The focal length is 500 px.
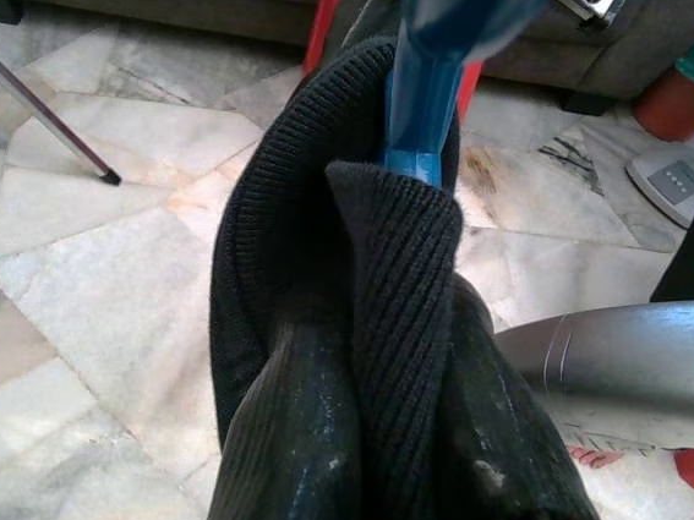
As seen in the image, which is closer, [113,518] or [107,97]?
[113,518]

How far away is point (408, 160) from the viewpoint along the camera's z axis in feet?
0.25

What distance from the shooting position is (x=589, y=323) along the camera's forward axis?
0.33m

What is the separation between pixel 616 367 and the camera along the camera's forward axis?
0.30 metres

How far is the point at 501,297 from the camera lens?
109.0 cm

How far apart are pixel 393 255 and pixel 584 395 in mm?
302

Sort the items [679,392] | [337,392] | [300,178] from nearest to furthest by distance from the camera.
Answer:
[337,392] < [300,178] < [679,392]

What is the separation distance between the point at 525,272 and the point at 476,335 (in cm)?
114.9

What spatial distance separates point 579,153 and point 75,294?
1.30 meters

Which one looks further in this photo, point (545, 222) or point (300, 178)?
point (545, 222)

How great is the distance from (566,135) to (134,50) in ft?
3.82

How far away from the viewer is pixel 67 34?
3.819 ft

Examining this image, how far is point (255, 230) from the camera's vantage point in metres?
0.10

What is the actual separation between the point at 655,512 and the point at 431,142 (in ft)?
3.64

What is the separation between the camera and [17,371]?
0.77 meters

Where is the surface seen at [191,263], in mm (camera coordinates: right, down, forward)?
(-292, 8, 923)

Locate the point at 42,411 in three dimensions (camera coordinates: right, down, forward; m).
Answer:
(-0.469, 0.234, 0.742)

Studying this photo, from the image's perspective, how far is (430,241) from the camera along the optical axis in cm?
6.1

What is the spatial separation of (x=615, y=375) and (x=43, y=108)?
929mm

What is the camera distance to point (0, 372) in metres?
0.76

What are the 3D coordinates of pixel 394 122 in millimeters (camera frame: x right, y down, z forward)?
(7, -20, 74)

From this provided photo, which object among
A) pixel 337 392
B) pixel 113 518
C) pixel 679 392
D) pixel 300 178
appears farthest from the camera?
pixel 113 518

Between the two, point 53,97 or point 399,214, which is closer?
point 399,214
